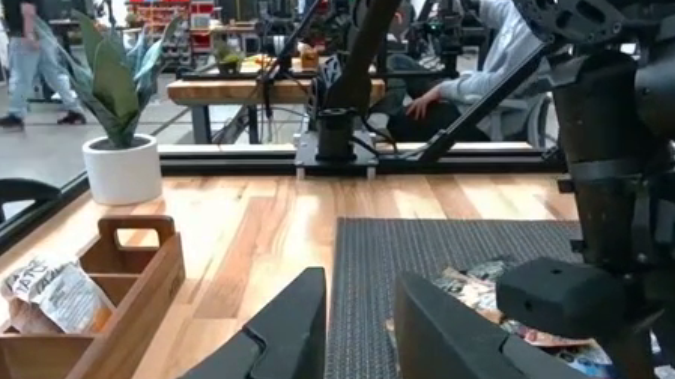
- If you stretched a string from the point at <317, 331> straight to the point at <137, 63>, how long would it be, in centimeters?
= 62.2
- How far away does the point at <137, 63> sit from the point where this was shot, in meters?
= 0.617
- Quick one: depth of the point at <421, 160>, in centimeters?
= 75.4
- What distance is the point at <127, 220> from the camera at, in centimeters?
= 44.1
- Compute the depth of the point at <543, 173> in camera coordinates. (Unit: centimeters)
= 75.1
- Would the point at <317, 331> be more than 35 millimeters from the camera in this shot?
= yes
